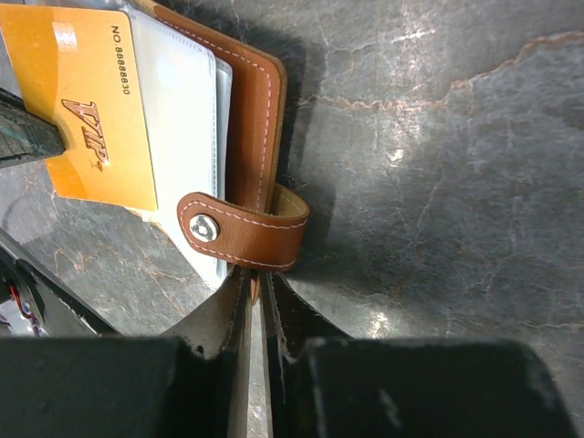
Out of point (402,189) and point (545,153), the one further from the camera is point (402,189).
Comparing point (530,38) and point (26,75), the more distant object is point (26,75).
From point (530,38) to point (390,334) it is 8.8 cm.
